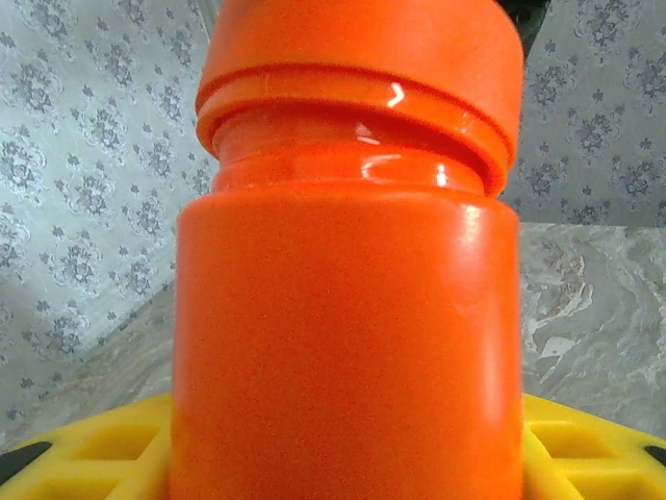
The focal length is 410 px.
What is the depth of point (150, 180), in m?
0.582
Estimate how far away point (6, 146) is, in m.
0.428
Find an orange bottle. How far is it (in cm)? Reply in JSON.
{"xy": [348, 349], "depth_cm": 4.4}
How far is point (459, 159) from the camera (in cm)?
5.4
